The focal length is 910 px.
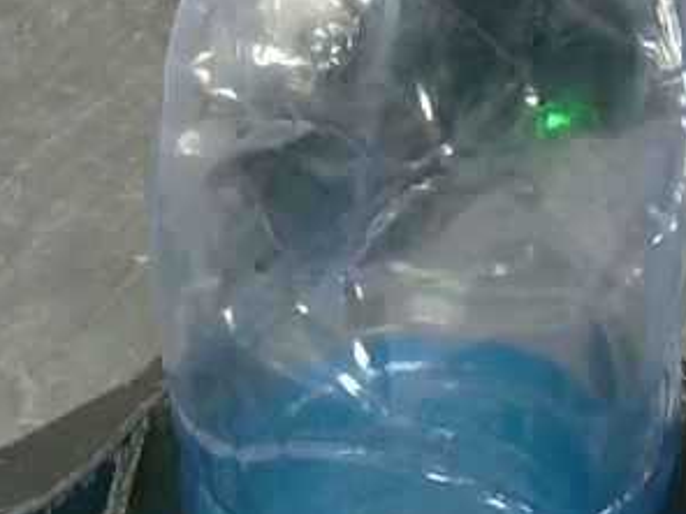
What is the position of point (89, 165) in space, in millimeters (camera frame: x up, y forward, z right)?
(61, 619, -167)

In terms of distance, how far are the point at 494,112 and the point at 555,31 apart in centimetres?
1.0

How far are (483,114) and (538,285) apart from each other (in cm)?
1.8

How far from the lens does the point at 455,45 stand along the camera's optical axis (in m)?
0.09

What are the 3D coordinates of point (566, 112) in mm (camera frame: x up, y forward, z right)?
(14, 89, 22)

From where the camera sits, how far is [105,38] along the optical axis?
703 millimetres

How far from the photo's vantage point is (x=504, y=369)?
8.5cm

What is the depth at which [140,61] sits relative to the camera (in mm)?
693

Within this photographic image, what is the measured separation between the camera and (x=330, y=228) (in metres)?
0.09

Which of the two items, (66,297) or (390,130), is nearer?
(390,130)

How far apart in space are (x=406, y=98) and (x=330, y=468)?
0.04 metres

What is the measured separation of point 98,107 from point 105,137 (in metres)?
0.03

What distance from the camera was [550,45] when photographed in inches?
3.47

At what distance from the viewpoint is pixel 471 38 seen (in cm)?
8.9

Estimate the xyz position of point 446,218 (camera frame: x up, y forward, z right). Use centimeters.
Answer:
(0.4, 8.6, 1.0)

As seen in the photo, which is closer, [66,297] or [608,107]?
[608,107]

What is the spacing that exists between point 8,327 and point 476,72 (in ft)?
1.61

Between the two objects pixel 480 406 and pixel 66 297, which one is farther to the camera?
pixel 66 297

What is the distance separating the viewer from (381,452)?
8.5 cm

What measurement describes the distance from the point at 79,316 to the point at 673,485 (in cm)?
50.0

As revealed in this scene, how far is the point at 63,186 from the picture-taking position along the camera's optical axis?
60.4cm
